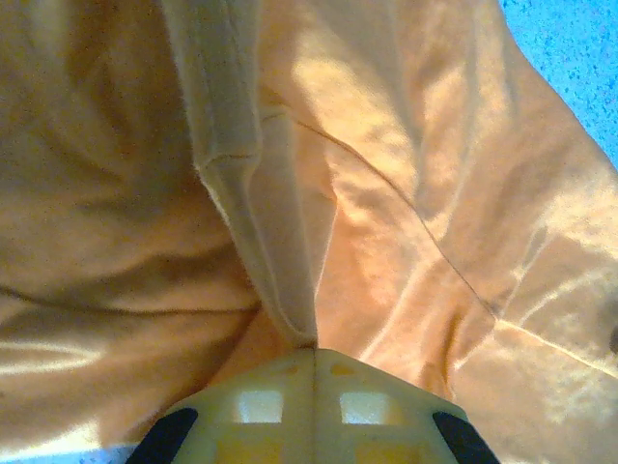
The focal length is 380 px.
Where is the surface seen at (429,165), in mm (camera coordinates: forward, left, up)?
(146, -47, 26)

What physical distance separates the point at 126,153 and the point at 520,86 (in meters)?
0.174

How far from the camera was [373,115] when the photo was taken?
5.05 inches

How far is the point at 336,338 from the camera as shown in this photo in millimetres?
155

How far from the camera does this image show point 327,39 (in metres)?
0.115

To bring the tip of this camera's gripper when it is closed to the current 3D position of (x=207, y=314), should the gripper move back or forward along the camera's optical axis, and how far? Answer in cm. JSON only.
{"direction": "forward", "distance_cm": 4.1}

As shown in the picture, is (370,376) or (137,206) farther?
(137,206)

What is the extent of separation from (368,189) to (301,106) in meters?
0.039

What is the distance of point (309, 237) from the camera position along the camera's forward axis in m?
0.132

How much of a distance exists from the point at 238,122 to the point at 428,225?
3.44 inches

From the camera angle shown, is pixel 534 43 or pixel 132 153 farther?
pixel 534 43

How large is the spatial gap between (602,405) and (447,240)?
309mm

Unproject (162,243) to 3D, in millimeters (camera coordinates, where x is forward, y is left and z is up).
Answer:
(122, 48, -4)

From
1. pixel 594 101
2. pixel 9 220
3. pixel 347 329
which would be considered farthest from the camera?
pixel 594 101

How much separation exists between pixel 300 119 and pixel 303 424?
0.308 ft

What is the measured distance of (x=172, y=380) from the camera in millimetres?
135

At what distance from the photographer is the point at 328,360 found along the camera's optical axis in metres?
0.083

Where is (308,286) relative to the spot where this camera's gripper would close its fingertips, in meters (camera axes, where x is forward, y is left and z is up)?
(0.022, 0.001, 0.017)

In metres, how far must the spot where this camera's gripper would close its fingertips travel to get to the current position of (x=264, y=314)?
0.049

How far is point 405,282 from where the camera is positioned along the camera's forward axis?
0.520 feet

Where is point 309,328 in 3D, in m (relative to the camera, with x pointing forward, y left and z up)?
(0.112, 0.000, -0.029)

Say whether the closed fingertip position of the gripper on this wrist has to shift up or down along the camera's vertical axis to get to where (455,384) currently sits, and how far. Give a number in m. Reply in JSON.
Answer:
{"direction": "down", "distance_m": 0.058}

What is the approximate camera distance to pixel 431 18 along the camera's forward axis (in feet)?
0.435

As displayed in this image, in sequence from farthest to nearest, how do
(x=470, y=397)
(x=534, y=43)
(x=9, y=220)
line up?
(x=470, y=397) > (x=534, y=43) > (x=9, y=220)

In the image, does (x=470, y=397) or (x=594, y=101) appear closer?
(x=594, y=101)

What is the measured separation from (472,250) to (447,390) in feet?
0.255

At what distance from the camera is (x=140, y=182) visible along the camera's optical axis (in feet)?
0.375
